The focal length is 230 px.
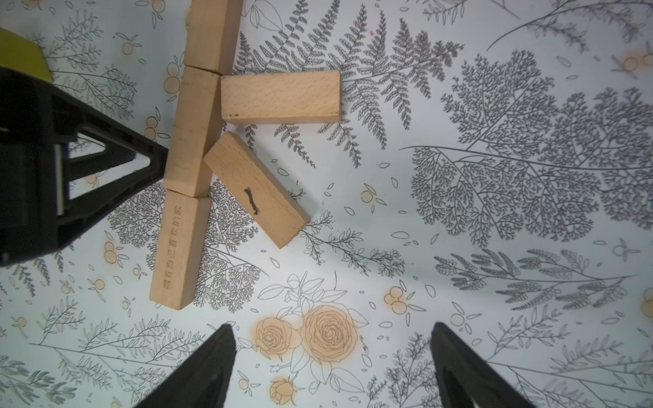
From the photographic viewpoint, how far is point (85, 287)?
18.5cm

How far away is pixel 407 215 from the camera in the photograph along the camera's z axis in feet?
0.483

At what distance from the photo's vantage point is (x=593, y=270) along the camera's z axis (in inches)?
5.32

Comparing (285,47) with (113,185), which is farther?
(285,47)

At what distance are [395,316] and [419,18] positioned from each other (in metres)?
0.176

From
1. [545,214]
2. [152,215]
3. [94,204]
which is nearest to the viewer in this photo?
[94,204]

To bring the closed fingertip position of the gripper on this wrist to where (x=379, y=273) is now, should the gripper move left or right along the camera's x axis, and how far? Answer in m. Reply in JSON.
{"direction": "right", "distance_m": 0.033}

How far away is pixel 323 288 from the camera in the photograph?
0.518 ft

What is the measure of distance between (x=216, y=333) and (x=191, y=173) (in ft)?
0.342

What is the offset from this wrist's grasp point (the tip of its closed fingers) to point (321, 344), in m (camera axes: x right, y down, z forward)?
(-0.006, 0.041, 0.066)

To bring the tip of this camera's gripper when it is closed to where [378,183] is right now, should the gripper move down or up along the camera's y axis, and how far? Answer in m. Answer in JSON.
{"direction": "up", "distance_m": 0.064}

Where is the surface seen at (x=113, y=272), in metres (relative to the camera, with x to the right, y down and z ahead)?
(-0.171, 0.049, 0.180)

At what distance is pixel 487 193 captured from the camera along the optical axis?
0.460ft

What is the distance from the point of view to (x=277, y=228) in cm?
14.5

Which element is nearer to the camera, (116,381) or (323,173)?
(323,173)

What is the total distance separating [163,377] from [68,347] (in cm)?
8.9

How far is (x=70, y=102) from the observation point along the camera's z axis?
10.1 centimetres

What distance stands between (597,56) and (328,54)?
153 mm

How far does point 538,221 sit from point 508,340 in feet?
0.236

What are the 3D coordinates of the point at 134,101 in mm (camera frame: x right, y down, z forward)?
(-144, -71, 168)

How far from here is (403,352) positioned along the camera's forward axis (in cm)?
15.3

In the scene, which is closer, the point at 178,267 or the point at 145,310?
the point at 178,267

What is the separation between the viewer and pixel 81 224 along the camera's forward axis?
11.0 centimetres

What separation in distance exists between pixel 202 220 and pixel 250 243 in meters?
0.037

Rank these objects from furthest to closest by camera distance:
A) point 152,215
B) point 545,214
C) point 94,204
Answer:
point 152,215, point 545,214, point 94,204

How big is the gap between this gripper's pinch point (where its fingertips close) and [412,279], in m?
0.076

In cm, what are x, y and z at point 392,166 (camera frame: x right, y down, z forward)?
(4.0, -2.3, 14.7)
